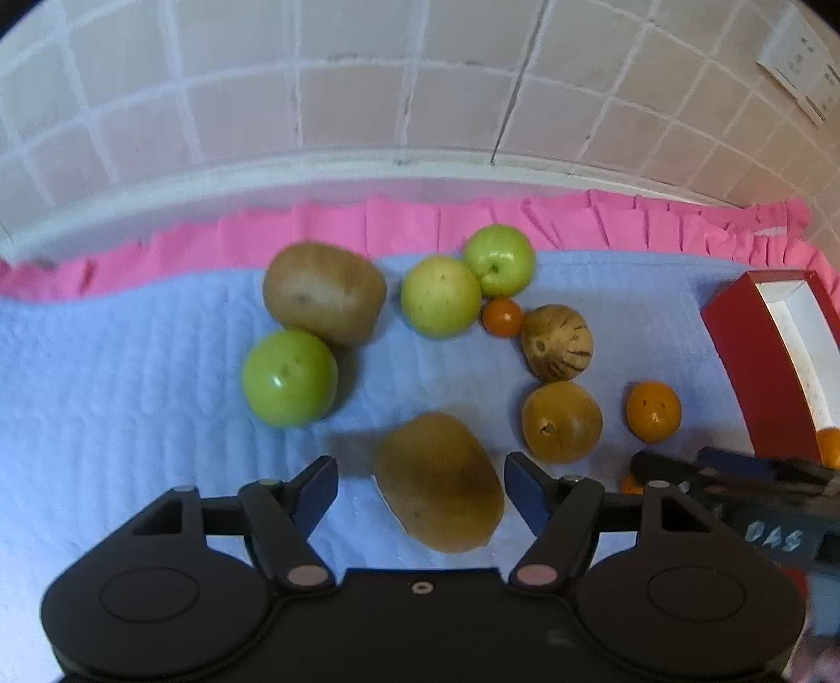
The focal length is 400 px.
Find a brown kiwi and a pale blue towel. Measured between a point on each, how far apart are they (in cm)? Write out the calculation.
Brown kiwi: at (439, 481), depth ≈ 15.2 cm
Pale blue towel: at (132, 368), depth ≈ 16.9 cm
Difference across the image ≈ 16.8 cm
Depth difference = 16.9 − 15.2 = 1.7 cm
Total distance = √(difference across the image² + depth difference²) = √(16.8² + 1.7²) = 16.9 cm
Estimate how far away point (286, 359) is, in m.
0.17
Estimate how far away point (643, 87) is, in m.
0.21
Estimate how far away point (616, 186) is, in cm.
30.3
